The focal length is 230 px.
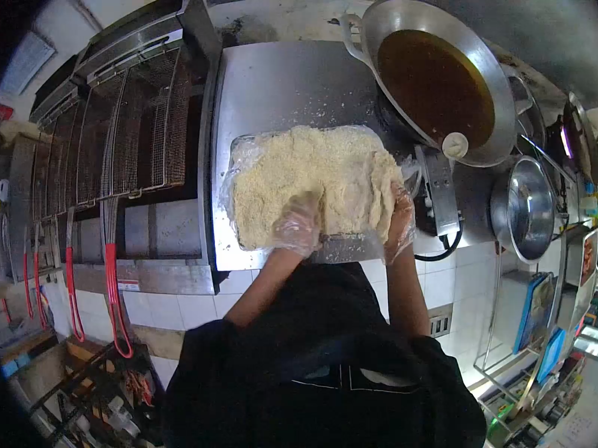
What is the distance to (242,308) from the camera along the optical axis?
400mm

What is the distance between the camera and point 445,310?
1427 millimetres

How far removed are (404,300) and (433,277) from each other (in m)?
1.293

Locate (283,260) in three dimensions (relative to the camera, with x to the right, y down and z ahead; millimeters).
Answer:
(-29, 67, 427)

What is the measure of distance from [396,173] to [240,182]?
33.7 cm

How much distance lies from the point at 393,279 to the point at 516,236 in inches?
26.64

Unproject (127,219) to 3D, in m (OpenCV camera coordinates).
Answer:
(-0.577, -0.015, 0.610)

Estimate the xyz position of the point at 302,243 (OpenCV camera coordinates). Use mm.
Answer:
(6, 36, 433)

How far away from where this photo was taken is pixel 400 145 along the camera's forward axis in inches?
22.71

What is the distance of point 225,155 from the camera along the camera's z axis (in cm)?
57.1

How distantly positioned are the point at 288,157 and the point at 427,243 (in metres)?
0.460

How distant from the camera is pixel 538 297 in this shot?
0.961 m

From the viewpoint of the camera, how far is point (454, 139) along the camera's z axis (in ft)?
1.014

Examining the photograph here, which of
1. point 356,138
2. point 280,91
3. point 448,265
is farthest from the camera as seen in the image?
point 448,265

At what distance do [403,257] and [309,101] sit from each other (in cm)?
46.8

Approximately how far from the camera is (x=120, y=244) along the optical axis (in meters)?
0.546

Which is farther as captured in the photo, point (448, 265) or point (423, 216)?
point (448, 265)

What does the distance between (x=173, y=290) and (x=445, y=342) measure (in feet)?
6.279

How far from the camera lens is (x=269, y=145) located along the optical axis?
1.673 feet

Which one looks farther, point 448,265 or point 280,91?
point 448,265

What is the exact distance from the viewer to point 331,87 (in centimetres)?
56.7

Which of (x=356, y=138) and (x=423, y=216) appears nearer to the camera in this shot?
(x=356, y=138)

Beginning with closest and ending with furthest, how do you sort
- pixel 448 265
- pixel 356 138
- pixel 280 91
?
pixel 356 138 < pixel 280 91 < pixel 448 265
